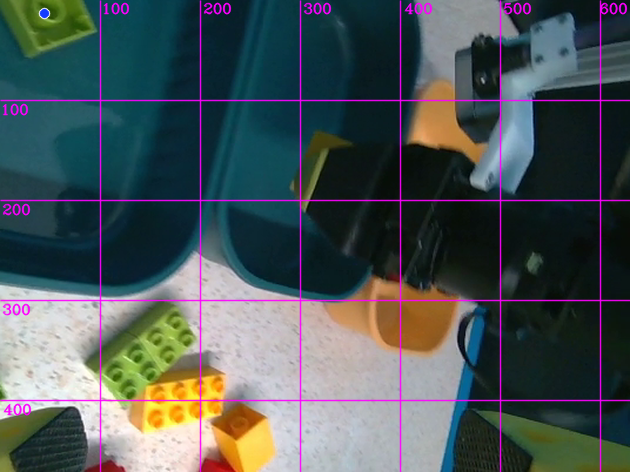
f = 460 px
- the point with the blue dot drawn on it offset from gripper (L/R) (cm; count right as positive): -10.9
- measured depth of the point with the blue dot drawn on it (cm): 21.5
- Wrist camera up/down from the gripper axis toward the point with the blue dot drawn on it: up
